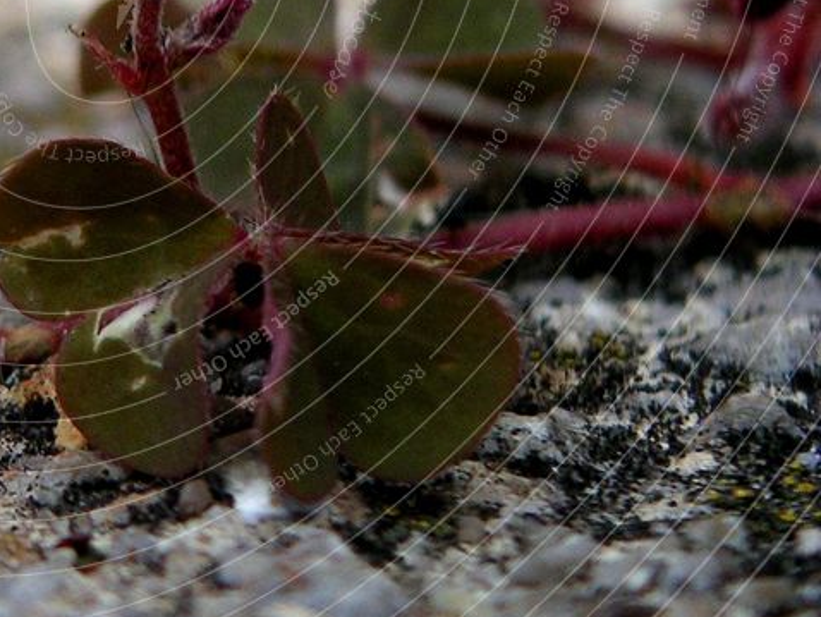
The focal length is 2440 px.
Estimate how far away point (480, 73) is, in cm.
7.1
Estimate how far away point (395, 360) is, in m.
0.06
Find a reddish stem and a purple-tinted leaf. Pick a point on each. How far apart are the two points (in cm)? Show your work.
Reddish stem: at (598, 153), depth ≈ 7.5 cm
Purple-tinted leaf: at (95, 227), depth ≈ 6.2 cm
Gap across the image ≈ 1.5 cm
Depth gap = 7.5 - 6.2 = 1.3 cm
Distance = √(gap across the image² + depth gap²) = √(1.5² + 1.3²) = 2.0 cm
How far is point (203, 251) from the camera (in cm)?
6.2
